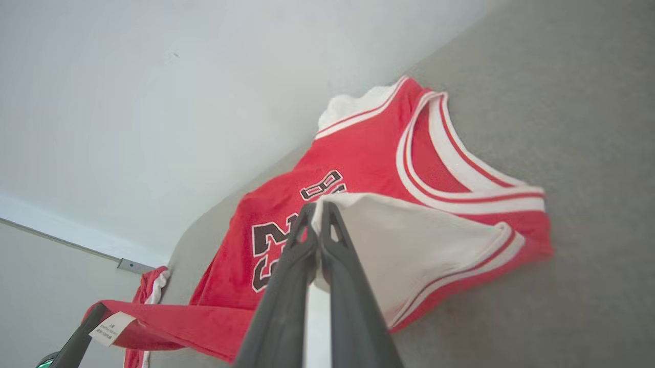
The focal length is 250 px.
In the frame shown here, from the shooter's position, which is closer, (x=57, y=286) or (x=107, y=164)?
(x=107, y=164)

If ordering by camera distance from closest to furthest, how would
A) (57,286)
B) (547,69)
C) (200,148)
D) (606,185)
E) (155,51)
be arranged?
(606,185), (547,69), (155,51), (200,148), (57,286)

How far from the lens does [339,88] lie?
1.730 feet

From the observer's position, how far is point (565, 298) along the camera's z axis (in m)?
0.126

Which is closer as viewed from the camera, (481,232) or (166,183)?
(481,232)

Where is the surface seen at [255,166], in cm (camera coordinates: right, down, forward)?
(-20.2, -10.3, 68.8)

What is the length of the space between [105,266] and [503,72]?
1.367 metres

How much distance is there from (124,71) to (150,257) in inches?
32.56

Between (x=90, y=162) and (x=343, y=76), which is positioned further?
(x=90, y=162)

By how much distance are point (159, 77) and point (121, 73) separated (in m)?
0.079

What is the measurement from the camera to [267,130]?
60.7 centimetres

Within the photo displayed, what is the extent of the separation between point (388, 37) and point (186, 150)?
0.546 metres

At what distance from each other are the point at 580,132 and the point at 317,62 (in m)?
0.450

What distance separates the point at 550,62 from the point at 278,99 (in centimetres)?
47.4

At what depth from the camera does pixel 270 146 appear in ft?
2.098

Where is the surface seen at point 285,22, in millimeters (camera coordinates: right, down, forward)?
(-78, -323, 438)

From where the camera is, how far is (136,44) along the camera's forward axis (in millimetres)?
458

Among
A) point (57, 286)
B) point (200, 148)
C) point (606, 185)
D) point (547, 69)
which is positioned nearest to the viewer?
point (606, 185)

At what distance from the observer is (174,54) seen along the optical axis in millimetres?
475

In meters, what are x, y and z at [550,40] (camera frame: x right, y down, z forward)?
(0.184, -0.136, 0.197)

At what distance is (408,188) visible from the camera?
22.3cm

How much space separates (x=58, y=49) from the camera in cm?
45.8

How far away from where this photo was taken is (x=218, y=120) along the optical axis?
23.03 inches
